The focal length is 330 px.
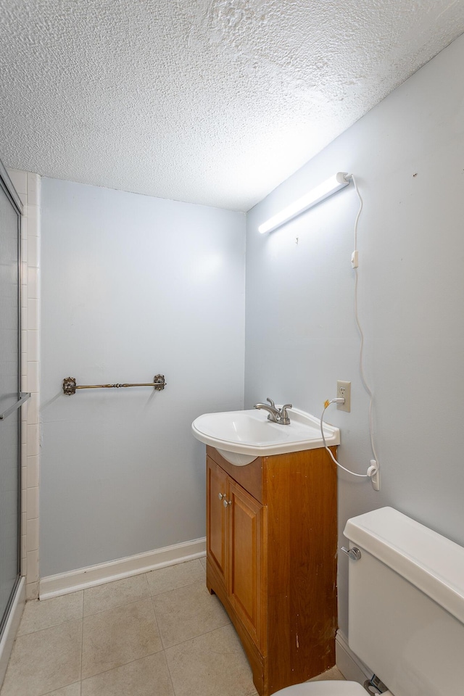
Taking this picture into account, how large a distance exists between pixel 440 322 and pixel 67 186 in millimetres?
1929

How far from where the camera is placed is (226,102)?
4.08 ft

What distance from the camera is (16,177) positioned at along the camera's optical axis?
1.73 meters

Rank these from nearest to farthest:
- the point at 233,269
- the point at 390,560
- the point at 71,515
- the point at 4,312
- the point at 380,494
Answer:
1. the point at 390,560
2. the point at 380,494
3. the point at 4,312
4. the point at 71,515
5. the point at 233,269

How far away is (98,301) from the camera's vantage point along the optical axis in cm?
190

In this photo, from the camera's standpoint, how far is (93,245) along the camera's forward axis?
1895 mm

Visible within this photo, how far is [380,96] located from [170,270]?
1.33m

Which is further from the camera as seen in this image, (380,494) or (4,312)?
(4,312)

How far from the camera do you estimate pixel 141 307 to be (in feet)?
6.57

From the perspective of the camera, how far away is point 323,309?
59.4 inches

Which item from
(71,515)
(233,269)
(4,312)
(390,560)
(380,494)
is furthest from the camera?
(233,269)

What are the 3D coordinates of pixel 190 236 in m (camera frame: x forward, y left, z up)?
(2.13, 0.27, 0.71)

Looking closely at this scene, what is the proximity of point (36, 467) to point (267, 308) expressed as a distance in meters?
1.54

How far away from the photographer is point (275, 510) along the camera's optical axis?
1.26 metres

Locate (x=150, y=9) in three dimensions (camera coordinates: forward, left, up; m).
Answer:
(0.89, 0.22, 0.90)

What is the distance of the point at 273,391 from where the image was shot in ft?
6.27

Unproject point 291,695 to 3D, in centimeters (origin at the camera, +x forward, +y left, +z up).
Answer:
(95, -17, -99)

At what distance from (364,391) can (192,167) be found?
4.47ft

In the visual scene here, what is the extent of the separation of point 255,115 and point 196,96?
247 millimetres

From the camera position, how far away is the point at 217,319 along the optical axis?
221 centimetres

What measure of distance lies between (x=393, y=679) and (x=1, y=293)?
1902 mm

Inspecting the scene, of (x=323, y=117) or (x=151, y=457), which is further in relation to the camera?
(x=151, y=457)

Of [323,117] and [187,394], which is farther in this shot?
[187,394]
